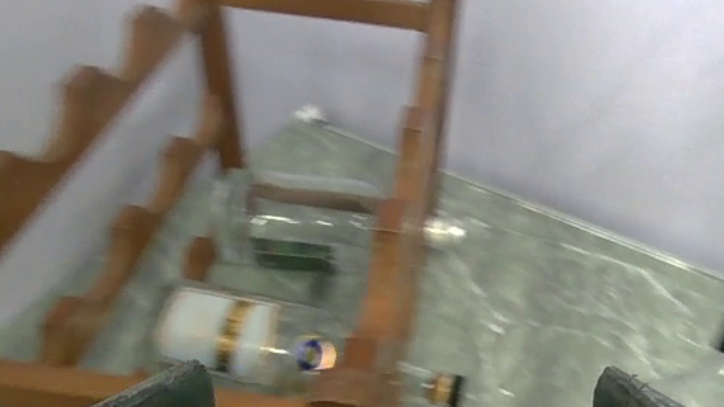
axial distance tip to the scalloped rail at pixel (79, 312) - 0.17m
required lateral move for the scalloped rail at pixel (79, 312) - Left
